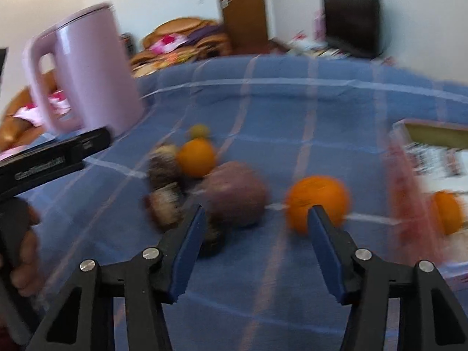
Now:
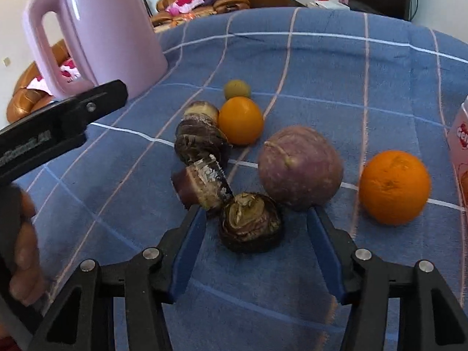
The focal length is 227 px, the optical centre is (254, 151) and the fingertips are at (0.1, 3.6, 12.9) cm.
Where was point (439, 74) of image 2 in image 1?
[380, 105]
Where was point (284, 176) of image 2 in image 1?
[220, 200]
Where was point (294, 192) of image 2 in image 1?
[228, 212]
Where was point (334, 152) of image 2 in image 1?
[261, 180]
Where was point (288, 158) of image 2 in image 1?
[223, 185]
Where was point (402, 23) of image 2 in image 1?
[348, 62]
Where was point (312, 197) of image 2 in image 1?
[242, 216]
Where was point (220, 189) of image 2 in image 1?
[173, 209]
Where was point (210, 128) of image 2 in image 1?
[172, 163]
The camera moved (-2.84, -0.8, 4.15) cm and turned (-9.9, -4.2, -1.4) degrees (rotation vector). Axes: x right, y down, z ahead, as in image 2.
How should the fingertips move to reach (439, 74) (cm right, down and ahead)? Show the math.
Match in image 1: (380, 105)
Lens distortion: too large to triangulate
Estimated depth ≈ 17.5 cm
Right of the camera ≈ 20.1 cm
Down from the camera ≈ -8.3 cm
From the fingertips = (right, down, depth) − fingertips = (20.1, -8.3, 17.5) − (0.1, 3.6, 12.9) = (20.0, -11.9, 4.6) cm
Would the fingertips close on that exact spot? no
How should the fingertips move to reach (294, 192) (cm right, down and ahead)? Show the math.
Match in image 1: (228, 212)
Lens distortion: small
With the camera's turn undone = (228, 212) rotated by (9.9, 4.2, 1.4) degrees = (244, 171)
Disparity in x = 244 − 294 = -50 px
Pixels from centre = 244 − 254 = -10 px
Depth = (focal length × move right − pixels from centre × move ahead) / disparity = (227 × (-2.84) − (-10) × 4.15) / (-50) = (-644.68 − (-41.5)) / (-50) = -603.18 / (-50) = 12.1 cm
Right of the camera = (x − centre x) × depth / focal length = (294 − 254) × 12.1 / 227 = 2.1 cm
Down from the camera = (y − centre y) × depth / focal length = (192 − 151) × 12.1 / 227 = 2.2 cm
From the fingertips = (right, down, depth) − fingertips = (2.1, 2.2, 12.1) − (0.1, 3.6, 12.9) = (2.0, -1.4, -0.8) cm
Would the fingertips close on that exact spot? maybe
